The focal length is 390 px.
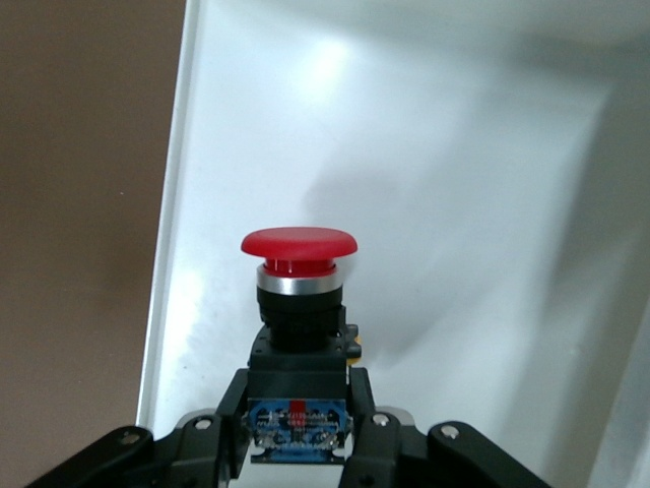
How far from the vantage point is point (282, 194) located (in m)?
0.256

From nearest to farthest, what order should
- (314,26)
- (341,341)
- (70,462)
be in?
1. (70,462)
2. (341,341)
3. (314,26)

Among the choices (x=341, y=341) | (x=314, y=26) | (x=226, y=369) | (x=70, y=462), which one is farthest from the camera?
(x=226, y=369)

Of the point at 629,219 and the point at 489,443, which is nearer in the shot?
the point at 489,443

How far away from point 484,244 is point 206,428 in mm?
202

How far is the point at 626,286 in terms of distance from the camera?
0.826 feet

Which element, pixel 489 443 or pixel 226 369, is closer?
pixel 489 443

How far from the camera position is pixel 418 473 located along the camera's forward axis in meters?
0.104

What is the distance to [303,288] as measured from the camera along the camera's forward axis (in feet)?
0.429

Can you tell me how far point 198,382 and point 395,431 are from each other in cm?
20.2

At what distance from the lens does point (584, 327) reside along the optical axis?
10.17 inches

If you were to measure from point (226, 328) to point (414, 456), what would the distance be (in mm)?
187

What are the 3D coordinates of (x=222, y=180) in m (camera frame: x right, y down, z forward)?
(-0.069, -0.043, 0.259)

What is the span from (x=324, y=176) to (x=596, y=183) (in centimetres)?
16.9

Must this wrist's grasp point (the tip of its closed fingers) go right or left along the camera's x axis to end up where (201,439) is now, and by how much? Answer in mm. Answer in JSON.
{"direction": "left", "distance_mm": 24}

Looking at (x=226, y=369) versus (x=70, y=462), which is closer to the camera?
(x=70, y=462)

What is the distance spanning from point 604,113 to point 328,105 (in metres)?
0.166

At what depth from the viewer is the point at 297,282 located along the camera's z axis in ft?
0.426

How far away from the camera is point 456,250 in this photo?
25.4cm

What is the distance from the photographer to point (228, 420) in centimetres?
12.1

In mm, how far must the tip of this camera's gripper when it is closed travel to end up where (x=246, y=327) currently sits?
113

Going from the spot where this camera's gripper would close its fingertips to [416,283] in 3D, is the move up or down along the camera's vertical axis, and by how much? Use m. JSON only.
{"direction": "up", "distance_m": 0.035}

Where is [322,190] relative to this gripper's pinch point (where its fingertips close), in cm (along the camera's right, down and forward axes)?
(0.8, -9.5, 9.0)

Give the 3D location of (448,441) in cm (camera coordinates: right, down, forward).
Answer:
(3.2, 5.2, 10.4)

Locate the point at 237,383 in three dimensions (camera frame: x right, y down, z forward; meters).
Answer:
(-0.033, 0.051, 0.145)

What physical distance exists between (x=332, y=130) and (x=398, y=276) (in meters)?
0.103

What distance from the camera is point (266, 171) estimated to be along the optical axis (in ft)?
0.837
